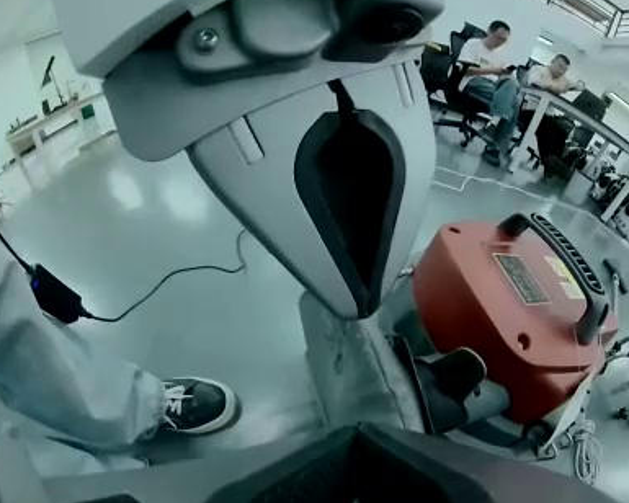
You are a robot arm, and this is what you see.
From this vantage point, how far off is the floor at (x=146, y=235)? Roughly is fine. Answer in a sentence. The floor at (x=146, y=235) appears at a camera distance of 83 cm.
Give me the direct distance from the vacuum cleaner at (x=512, y=317) to the floor at (x=146, y=235). Roughly is fine. Answer in a sentence. The estimated distance from the floor at (x=146, y=235) to the vacuum cleaner at (x=512, y=317) is 101 cm.
I'd like to know which is nearer the camera: pixel (x=401, y=152) or pixel (x=175, y=350). Answer in a sentence. From the camera's viewpoint, the closer of pixel (x=401, y=152) and pixel (x=175, y=350) is pixel (x=401, y=152).
Compare the vacuum cleaner at (x=512, y=317) with pixel (x=307, y=154): which one is closer to the camera? Answer in a sentence. Of pixel (x=307, y=154) and the vacuum cleaner at (x=512, y=317), the one nearer the lens is pixel (x=307, y=154).
